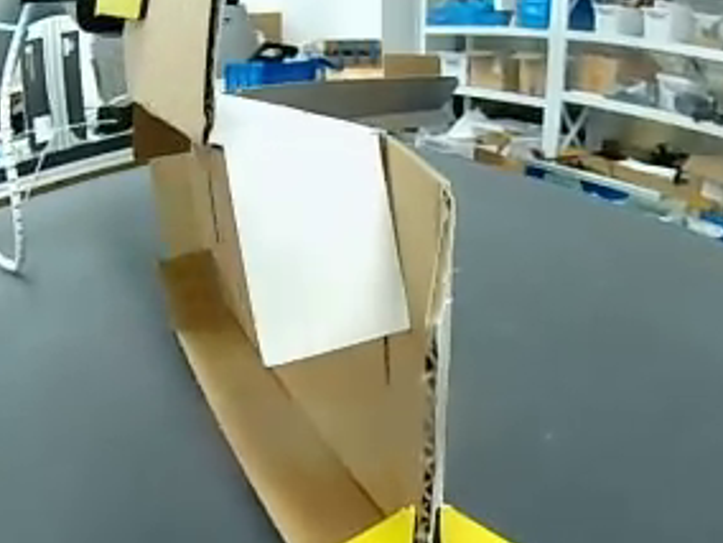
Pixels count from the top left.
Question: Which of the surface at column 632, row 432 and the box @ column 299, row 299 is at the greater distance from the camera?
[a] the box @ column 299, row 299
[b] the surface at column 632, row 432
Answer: b

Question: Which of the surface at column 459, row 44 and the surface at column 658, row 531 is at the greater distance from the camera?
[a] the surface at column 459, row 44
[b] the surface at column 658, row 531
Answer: a

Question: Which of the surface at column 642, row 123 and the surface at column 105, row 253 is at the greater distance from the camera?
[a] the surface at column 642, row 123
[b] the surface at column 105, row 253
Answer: a

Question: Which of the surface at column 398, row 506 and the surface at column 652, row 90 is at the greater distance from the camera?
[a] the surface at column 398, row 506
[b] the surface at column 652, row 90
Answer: b

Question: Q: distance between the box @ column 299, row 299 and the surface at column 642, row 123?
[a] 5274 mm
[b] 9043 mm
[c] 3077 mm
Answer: c

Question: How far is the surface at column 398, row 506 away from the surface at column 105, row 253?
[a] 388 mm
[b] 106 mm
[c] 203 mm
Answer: a

